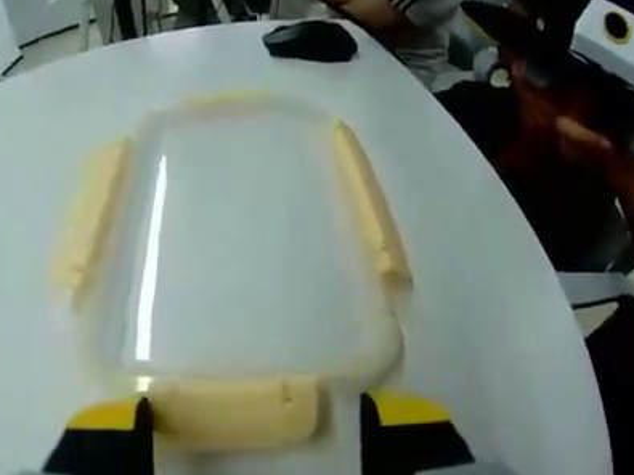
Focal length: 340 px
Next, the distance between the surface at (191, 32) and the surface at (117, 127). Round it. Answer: Close to 9 in.
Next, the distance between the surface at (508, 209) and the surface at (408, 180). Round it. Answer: Close to 3 in.
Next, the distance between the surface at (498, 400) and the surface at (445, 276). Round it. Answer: Close to 3 in.
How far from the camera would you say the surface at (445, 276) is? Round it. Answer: That's 7 in.
